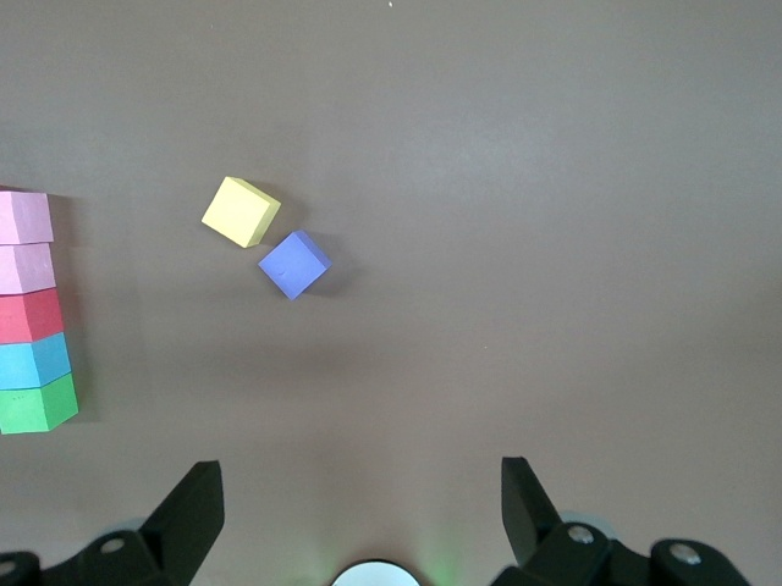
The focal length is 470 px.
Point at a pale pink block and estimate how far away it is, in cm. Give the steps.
Position in the image: (26, 263)
Endpoints: (24, 244), (27, 292)
Span in pixels = √((27 - 24)² + (292 - 244)²) = 48 px
Real span ≈ 5.9 cm
Distance from the camera = focal length × real span / span in pixels = 470 × 5.9 / 48 = 57.8 cm
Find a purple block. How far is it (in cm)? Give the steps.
Position in the image: (297, 261)
Endpoints: (275, 282), (316, 245)
Span in pixels = √((316 - 275)² + (282 - 245)²) = 55 px
Real span ≈ 6.7 cm
Distance from the camera = focal length × real span / span in pixels = 470 × 6.7 / 55 = 57.3 cm
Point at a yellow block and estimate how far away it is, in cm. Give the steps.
Position in the image: (240, 213)
Endpoints: (226, 236), (255, 188)
Span in pixels = √((255 - 226)² + (236 - 188)²) = 56 px
Real span ≈ 6.7 cm
Distance from the camera = focal length × real span / span in pixels = 470 × 6.7 / 56 = 56.2 cm
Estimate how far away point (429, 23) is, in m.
0.575
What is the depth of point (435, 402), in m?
0.664
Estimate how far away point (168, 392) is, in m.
0.661
